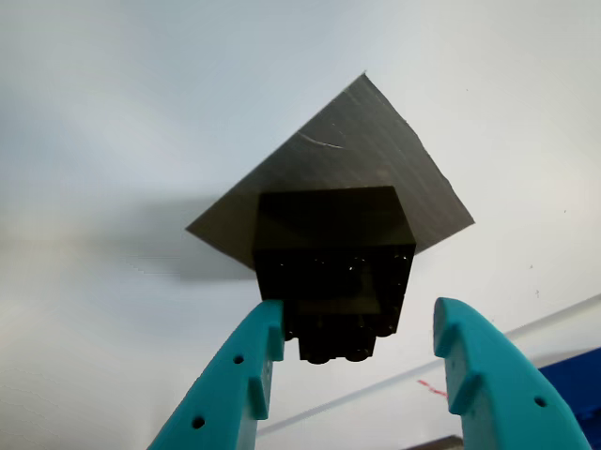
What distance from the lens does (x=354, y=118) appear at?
11.0cm

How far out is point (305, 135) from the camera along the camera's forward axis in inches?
4.49

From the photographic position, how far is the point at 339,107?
4.31 inches
